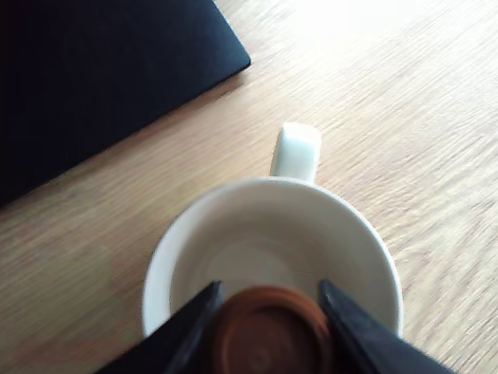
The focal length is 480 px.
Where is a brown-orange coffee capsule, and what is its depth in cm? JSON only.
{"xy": [272, 360], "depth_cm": 9.4}
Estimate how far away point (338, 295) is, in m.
0.119
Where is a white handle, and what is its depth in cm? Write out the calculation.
Location: (295, 151)
Opposite edges: (276, 147), (319, 157)
Size in pixels = sqrt((319 - 276)^2 + (157 - 147)^2) = 44 px
True size: about 1.6 cm
Depth = focal length * true size / size in pixels = 480 * 1.6 / 44 = 17.5 cm
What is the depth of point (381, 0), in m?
0.261
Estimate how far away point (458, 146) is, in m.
0.246
